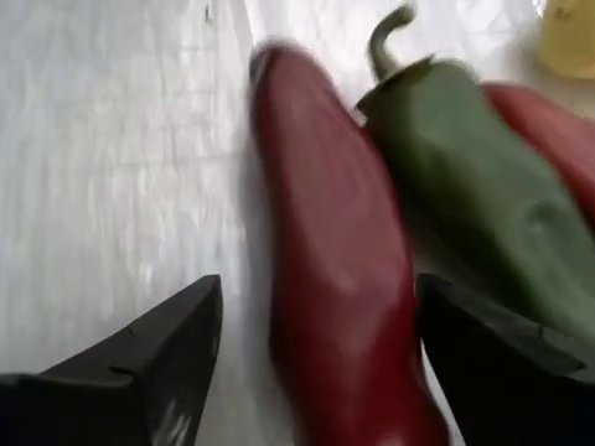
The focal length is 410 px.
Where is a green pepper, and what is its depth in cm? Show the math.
Pixel: (487, 190)
Edges: (458, 256), (554, 173)
Size in the image = √((554 - 458)² + (256 - 173)²) = 127 px
Real size ≈ 3.6 cm
Distance = focal length × real size / size in the image = 410 × 3.6 / 127 = 11.6 cm
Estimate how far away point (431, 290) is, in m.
0.096
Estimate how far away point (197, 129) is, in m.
0.138
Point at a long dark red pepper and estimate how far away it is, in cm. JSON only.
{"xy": [343, 336], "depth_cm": 9.3}
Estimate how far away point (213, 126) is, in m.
0.139
